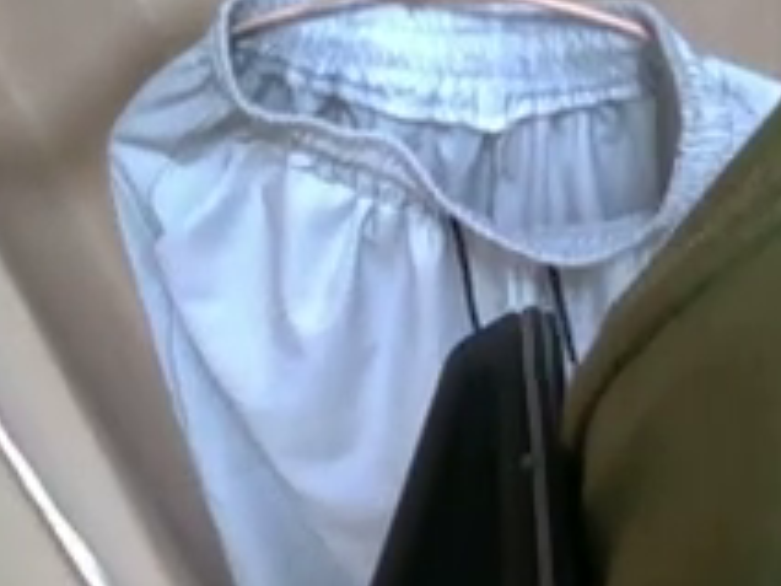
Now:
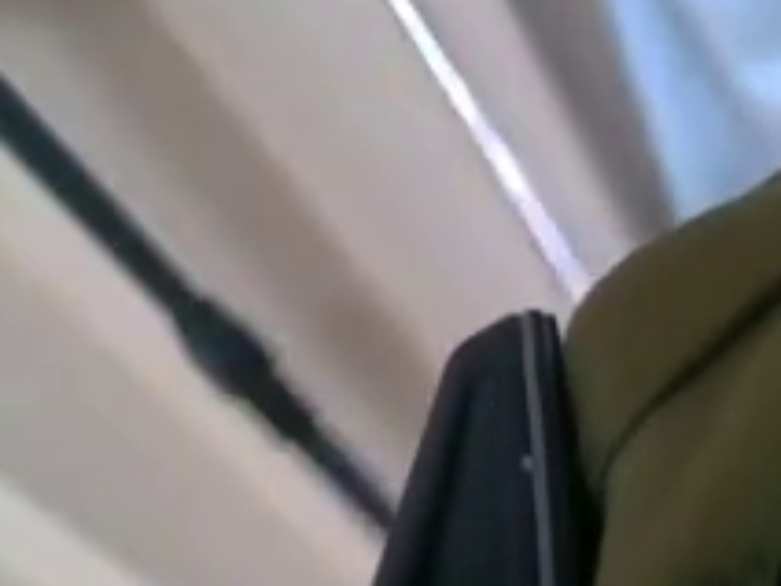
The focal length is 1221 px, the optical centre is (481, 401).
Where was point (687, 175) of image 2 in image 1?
[248, 556]
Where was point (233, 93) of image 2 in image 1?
out of view
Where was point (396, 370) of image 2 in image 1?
out of view
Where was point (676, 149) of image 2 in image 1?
[235, 534]
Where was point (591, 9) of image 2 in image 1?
[161, 406]
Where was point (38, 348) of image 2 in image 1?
out of view
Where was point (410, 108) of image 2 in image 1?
out of view
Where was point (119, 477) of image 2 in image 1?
out of view
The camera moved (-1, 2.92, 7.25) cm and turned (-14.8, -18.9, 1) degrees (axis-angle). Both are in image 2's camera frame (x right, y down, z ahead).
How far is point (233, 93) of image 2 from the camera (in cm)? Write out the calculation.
In image 1: out of view, so can't triangulate
Estimated depth ≈ 76.4 cm
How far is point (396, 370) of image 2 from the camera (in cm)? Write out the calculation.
In image 1: out of view, so can't triangulate
Estimated depth ≈ 95.3 cm
